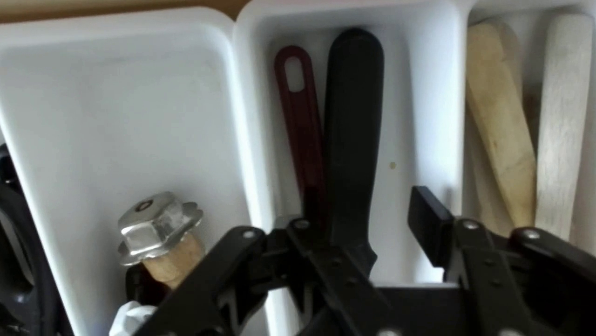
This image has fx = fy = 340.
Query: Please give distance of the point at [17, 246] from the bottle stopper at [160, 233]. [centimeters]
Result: around 7.1 cm
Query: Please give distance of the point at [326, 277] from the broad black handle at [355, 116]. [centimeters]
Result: around 10.9 cm
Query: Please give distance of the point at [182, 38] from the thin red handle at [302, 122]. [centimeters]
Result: around 7.2 cm
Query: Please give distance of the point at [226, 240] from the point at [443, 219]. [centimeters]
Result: around 8.2 cm
